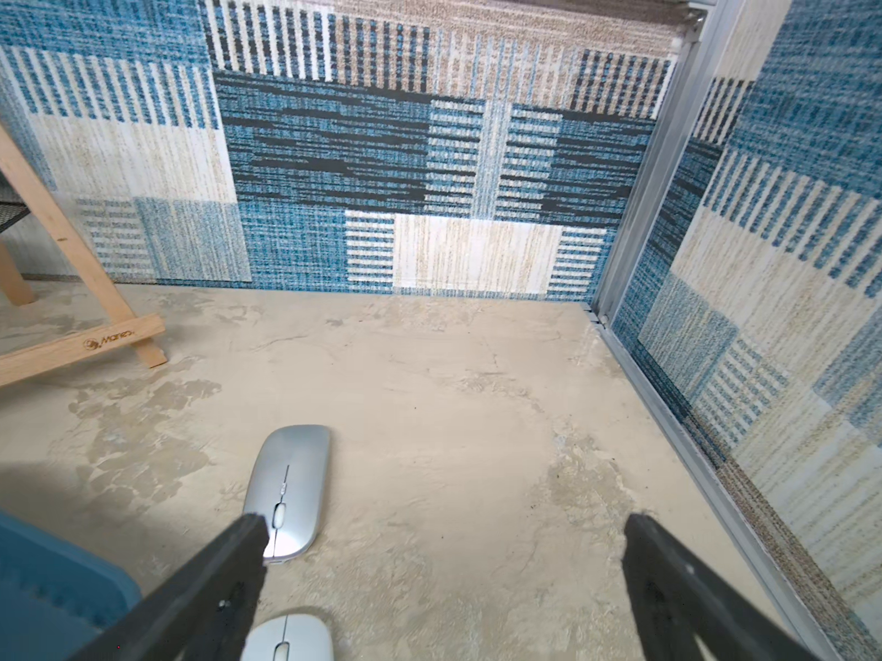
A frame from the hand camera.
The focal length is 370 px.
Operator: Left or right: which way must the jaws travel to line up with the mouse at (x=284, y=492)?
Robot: Pretty sure it's left.
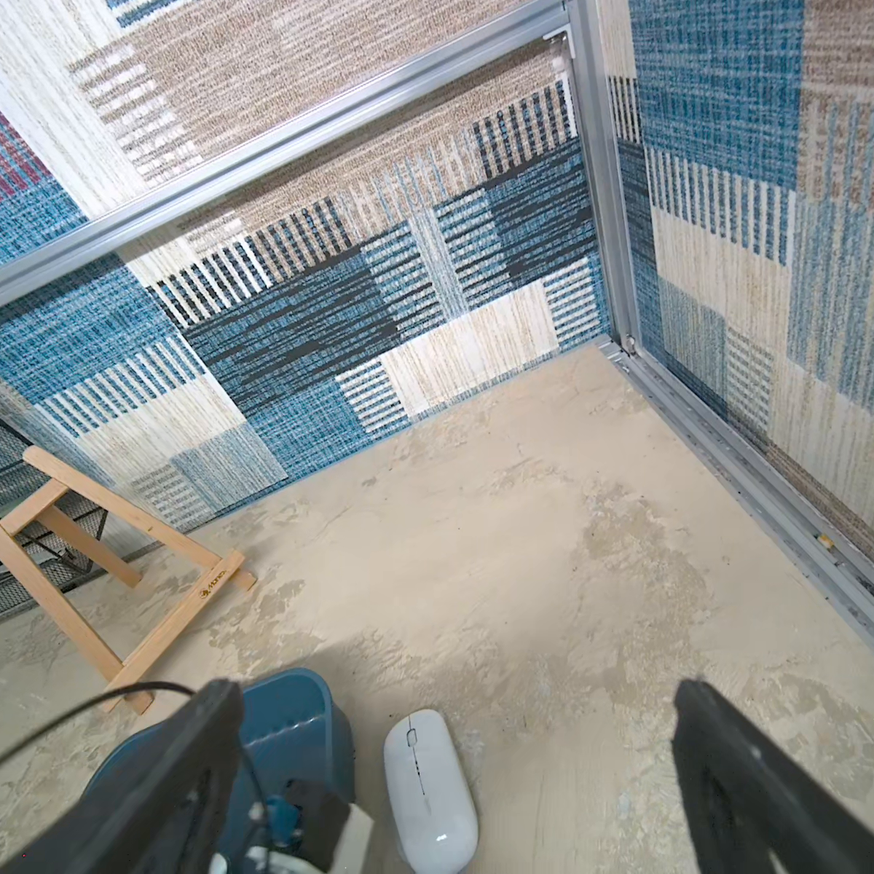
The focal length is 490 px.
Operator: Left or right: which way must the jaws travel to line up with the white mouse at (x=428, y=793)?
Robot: Pretty sure it's left.
